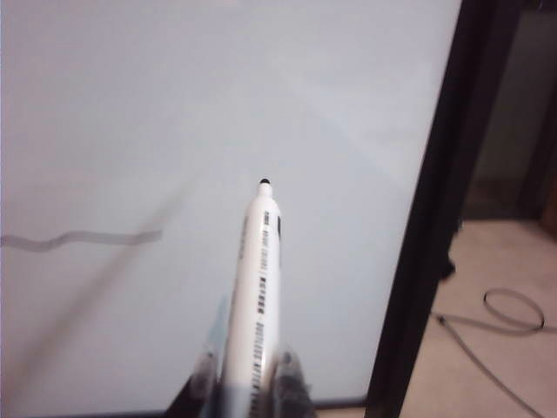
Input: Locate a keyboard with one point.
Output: Not in view.
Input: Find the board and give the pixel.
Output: (x=131, y=105)
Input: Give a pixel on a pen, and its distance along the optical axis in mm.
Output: (x=257, y=287), 118 millimeters
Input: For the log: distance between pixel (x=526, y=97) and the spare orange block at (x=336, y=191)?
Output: Spare orange block not found.
